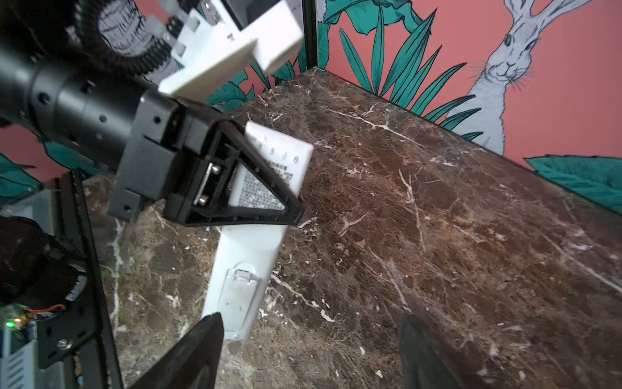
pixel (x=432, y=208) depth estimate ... 15.5 in
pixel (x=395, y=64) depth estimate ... 22.7 in
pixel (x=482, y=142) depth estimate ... 19.9 in
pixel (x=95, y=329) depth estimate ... 11.8 in
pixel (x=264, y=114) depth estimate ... 23.8 in
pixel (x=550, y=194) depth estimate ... 15.6 in
